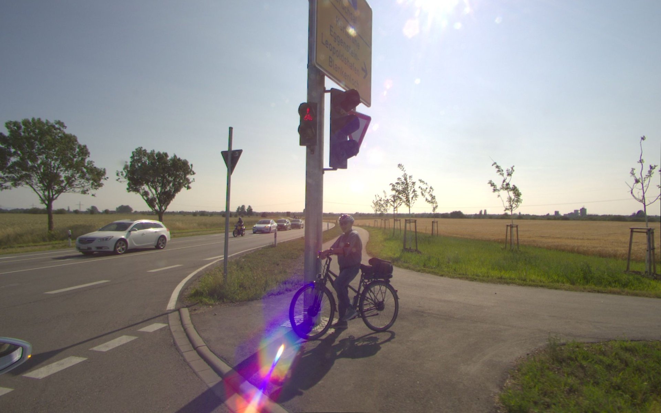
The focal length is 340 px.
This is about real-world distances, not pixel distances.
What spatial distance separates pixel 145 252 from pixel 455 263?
1403cm

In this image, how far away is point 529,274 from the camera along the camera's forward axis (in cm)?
1070

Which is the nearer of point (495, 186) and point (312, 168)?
point (312, 168)

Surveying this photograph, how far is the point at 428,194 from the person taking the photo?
124ft

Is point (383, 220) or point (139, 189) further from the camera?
point (383, 220)

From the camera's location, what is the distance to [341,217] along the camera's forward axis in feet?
15.7

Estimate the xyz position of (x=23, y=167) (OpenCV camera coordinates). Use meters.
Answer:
(-25.05, -3.55, 27.58)

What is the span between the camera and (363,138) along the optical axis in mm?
5838

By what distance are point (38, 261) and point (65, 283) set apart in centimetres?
633

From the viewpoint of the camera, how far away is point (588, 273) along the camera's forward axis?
1057 centimetres

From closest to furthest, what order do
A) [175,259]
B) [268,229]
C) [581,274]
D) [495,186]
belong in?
[581,274] < [175,259] < [495,186] < [268,229]

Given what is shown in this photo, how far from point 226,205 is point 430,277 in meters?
6.91

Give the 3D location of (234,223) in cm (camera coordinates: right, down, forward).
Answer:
(-1862, 203, 6530)

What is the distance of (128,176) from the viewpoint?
124 feet

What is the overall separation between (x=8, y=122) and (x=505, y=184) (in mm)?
37090

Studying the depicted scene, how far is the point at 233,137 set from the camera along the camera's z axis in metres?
7.18

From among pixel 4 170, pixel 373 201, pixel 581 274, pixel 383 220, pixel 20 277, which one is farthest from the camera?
pixel 373 201

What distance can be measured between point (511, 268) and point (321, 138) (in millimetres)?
9997

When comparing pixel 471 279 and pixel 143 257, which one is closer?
pixel 471 279

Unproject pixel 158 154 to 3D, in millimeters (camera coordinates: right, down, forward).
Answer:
(-20219, -6647, 39746)

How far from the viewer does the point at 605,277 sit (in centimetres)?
993

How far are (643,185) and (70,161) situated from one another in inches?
1506

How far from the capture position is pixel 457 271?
12.0 m
